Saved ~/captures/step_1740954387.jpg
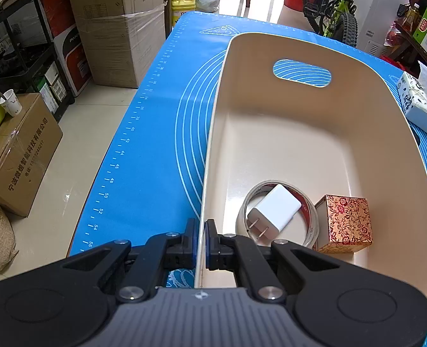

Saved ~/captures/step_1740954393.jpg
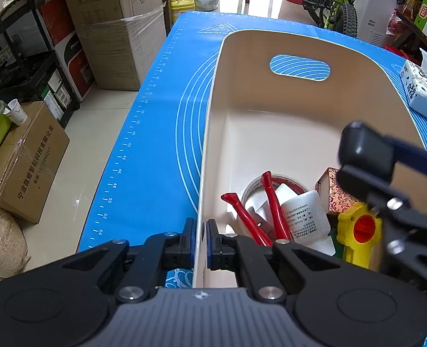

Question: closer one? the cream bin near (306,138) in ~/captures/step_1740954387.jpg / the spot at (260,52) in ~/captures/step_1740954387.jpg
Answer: the spot at (260,52) in ~/captures/step_1740954387.jpg

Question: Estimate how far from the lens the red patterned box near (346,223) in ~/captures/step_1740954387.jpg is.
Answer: 21.0 cm

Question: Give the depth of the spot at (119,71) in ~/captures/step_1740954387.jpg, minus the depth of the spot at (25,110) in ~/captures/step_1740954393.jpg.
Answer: 27.0 cm

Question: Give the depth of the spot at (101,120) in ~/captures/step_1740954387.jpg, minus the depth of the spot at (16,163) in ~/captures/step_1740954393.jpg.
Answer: 33.0 cm

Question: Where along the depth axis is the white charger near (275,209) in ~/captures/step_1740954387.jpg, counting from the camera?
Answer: 23.0 cm

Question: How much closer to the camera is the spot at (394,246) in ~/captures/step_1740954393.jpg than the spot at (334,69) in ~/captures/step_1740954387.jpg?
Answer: 17.5 cm

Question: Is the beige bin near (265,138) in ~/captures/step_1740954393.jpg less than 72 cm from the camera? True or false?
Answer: true

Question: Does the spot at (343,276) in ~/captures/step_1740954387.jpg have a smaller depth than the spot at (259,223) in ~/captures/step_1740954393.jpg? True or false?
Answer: true

